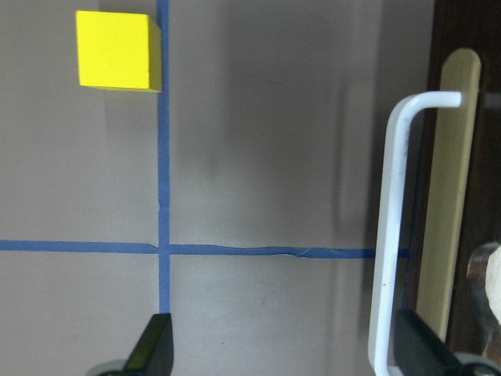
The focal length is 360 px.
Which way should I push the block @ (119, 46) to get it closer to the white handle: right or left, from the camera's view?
Right.
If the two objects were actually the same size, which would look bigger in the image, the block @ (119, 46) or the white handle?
The white handle.
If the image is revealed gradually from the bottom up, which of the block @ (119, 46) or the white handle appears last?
The block.
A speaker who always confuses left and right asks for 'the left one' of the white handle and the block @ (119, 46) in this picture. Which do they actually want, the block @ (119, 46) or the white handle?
The white handle.
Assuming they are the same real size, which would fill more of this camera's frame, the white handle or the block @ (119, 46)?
The white handle.
